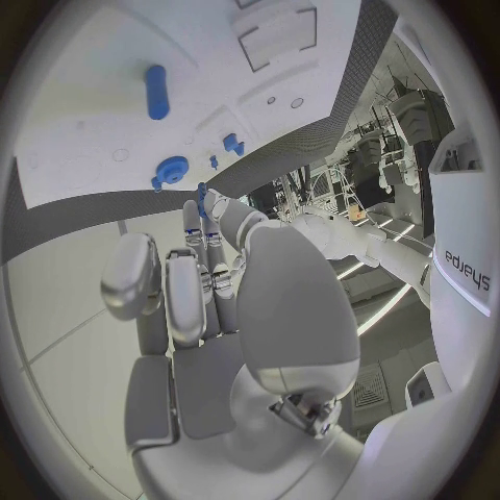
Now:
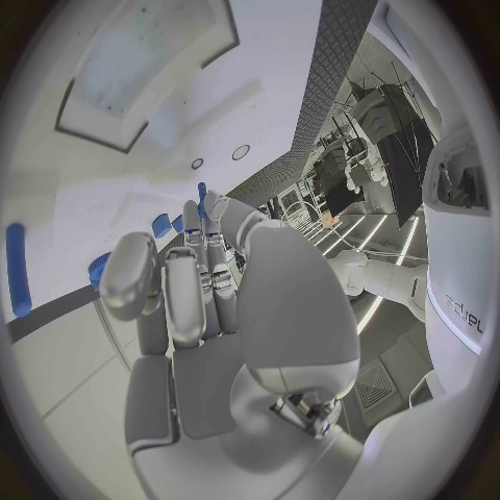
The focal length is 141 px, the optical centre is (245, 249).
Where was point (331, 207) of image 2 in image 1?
[360, 201]
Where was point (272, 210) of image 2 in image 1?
[303, 181]
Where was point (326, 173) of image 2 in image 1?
[359, 163]
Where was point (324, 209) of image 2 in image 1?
[352, 201]
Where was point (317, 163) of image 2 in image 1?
[351, 150]
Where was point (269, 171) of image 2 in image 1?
[310, 125]
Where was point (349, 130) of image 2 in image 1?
[388, 125]
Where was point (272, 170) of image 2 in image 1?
[313, 125]
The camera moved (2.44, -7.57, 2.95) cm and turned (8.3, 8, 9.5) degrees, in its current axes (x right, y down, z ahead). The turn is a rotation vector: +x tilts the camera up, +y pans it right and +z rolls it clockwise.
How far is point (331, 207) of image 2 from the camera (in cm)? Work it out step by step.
In image 1: (360, 201)
Lens distortion: too large to triangulate
Depth by eye ~ 235.2 cm
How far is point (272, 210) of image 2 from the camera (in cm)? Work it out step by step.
In image 1: (303, 181)
Lens distortion: too large to triangulate
Depth by eye ~ 73.4 cm
